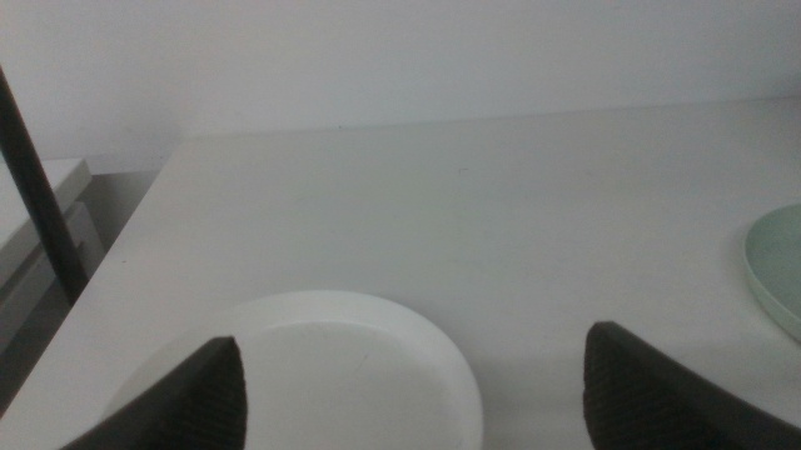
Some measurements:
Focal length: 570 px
| the dark rod distance from fingertips | 362 millimeters. |
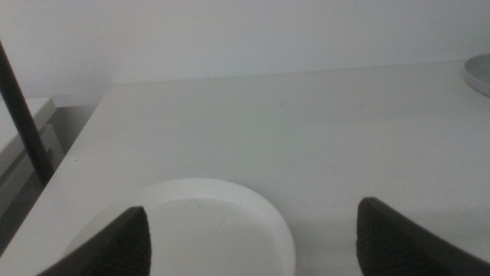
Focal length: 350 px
| the dark rod distance from fingertips | 364 millimeters. |
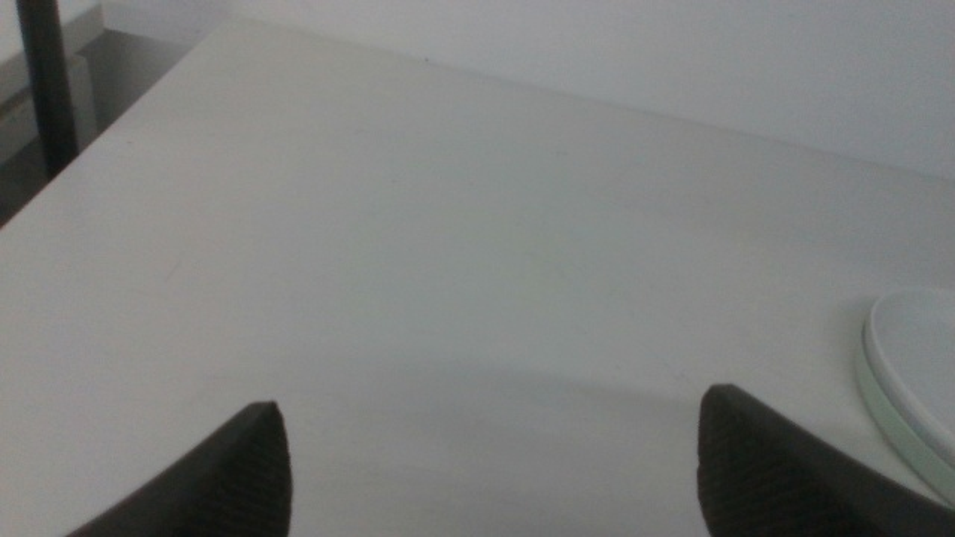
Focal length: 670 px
| the dark rod distance from fingertips | 368 millimeters. |
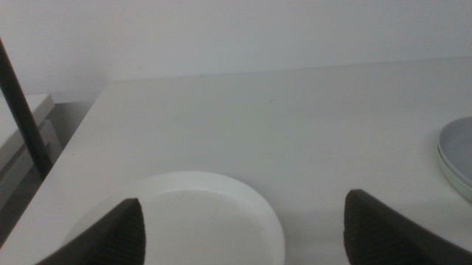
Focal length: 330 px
| the dark rod distance from fingertips | 362 millimeters. |
